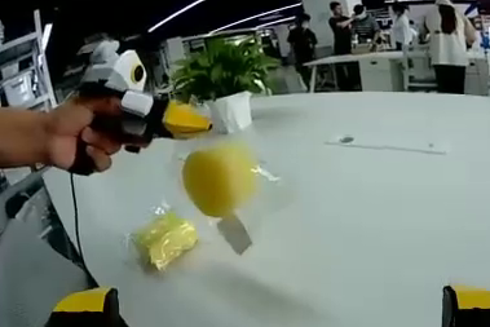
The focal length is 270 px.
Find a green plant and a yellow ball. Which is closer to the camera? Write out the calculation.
Green plant: at (223, 67), depth ≈ 81.3 cm
Yellow ball: at (219, 179), depth ≈ 25.5 cm
Depths: 25.5 < 81.3
Closer: yellow ball
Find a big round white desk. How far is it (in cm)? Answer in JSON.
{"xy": [409, 255], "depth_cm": 29.4}
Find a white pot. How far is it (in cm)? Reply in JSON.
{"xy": [235, 111], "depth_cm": 90.7}
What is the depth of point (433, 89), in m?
2.751
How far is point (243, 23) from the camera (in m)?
5.567
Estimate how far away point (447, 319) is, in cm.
7.6
